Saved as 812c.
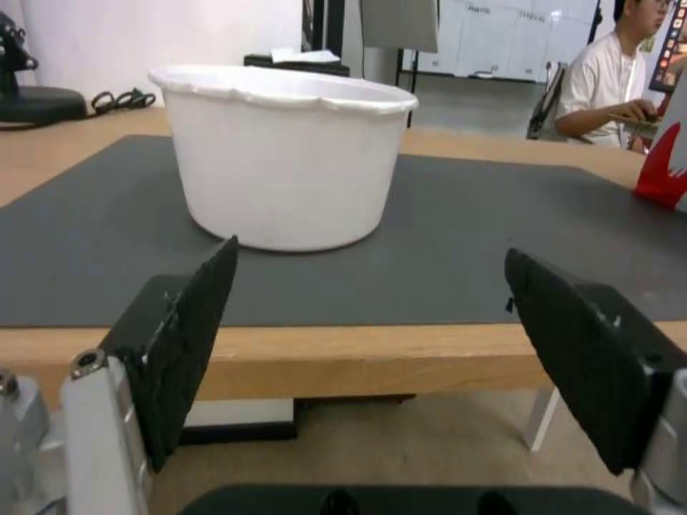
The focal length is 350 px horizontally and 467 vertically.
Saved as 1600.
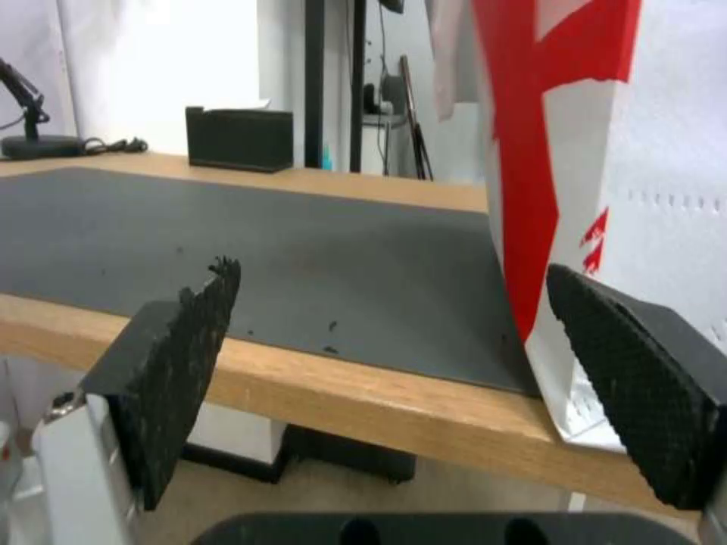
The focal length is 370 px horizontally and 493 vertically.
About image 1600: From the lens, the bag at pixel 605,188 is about 6.7 in away.
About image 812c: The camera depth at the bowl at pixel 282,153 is 9.7 in.
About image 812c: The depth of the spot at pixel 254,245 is 11.2 in.
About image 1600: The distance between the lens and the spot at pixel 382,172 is 78.4 in.
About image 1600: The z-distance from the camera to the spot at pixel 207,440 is 47.2 in.
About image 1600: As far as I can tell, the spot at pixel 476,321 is 12.1 in from the camera.
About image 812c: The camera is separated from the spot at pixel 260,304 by 9.4 in.
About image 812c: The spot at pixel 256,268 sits 10.6 in from the camera.
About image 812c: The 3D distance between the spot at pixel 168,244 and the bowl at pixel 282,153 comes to 4.6 in.
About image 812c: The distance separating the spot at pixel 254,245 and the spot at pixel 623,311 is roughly 9.7 in.
